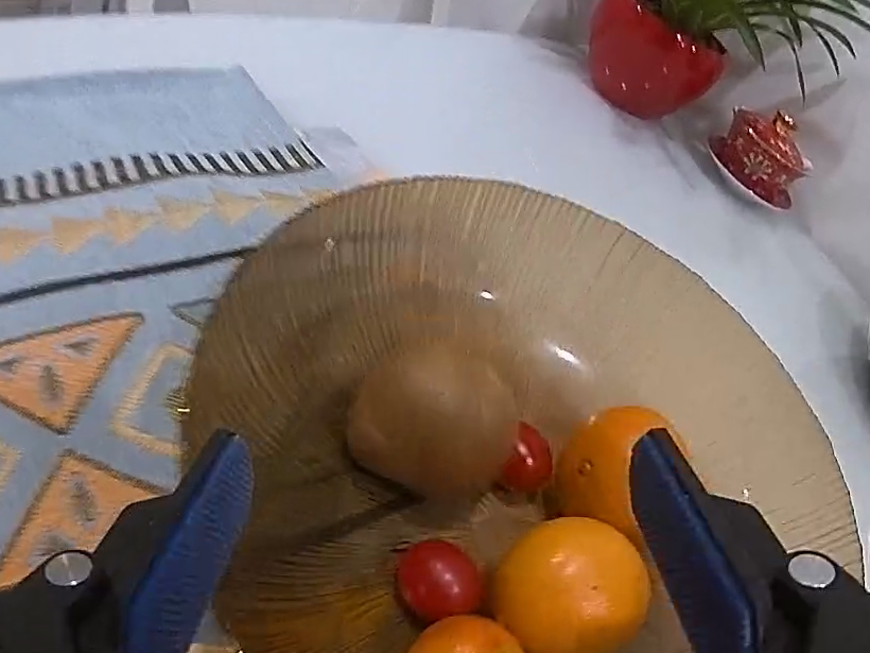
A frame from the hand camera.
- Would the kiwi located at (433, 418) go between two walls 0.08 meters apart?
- Yep
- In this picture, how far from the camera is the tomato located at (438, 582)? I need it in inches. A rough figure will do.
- Maybe 8 inches.
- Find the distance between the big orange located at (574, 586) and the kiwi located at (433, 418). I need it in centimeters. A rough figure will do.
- roughly 7 centimeters
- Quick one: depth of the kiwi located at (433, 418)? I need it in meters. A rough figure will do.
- Somewhere near 0.22 meters.
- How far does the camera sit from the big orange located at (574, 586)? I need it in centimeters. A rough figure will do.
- Roughly 19 centimeters.
